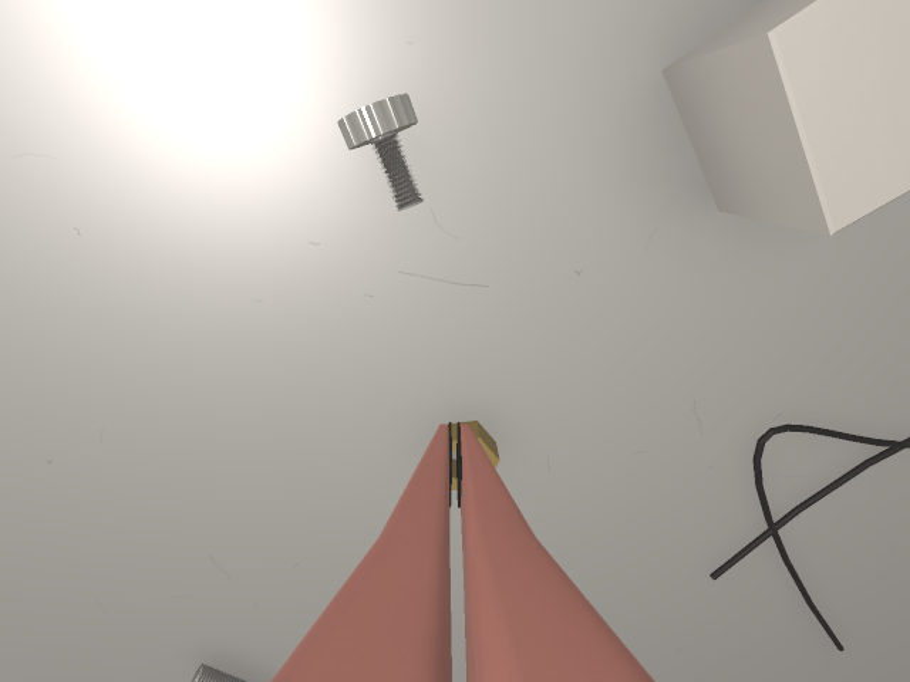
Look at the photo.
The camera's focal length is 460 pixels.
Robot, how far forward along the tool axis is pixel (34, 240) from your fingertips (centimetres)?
~5.7 cm.

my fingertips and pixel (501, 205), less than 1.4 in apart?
No.

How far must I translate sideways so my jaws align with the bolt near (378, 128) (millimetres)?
Left by 22 mm.

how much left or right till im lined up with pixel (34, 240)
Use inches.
Left by 6.0 in.

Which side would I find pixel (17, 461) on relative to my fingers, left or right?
Left.

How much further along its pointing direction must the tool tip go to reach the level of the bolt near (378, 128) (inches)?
~1.5 in.

